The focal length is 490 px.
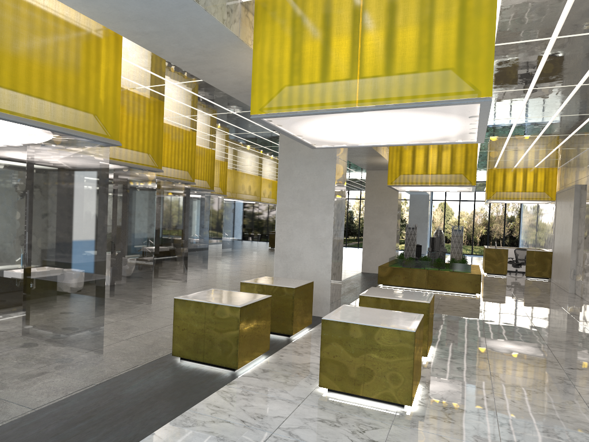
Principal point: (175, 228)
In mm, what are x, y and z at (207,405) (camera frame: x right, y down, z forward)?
(445, 2458, 6823)

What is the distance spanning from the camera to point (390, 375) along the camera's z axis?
22.8ft

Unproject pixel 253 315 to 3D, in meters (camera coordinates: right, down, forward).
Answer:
(1.37, 1.53, 8.67)

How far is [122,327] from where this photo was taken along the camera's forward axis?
1130 cm

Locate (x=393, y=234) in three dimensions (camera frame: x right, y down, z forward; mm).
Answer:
(11188, 310, 25205)

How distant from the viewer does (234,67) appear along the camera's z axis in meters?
8.98

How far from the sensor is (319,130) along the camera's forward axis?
8333 millimetres

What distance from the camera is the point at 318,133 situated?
8.61 metres

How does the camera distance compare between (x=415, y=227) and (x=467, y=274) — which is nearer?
(x=467, y=274)

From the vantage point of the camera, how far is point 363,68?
655 centimetres

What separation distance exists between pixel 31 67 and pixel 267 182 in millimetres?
34574

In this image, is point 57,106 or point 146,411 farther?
point 57,106

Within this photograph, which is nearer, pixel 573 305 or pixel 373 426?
pixel 373 426

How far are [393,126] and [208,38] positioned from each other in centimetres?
322

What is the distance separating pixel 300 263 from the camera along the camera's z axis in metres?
13.7

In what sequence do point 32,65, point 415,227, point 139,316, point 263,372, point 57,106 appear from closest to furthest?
point 32,65 < point 57,106 < point 263,372 < point 139,316 < point 415,227

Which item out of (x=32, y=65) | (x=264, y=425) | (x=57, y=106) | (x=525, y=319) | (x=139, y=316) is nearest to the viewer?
(x=264, y=425)

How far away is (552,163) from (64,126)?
1024 inches

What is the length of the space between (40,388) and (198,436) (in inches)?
103

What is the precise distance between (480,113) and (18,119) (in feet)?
20.6

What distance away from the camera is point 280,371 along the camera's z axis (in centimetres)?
847

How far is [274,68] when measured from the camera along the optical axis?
7.19 meters

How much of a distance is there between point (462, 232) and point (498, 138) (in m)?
4.58
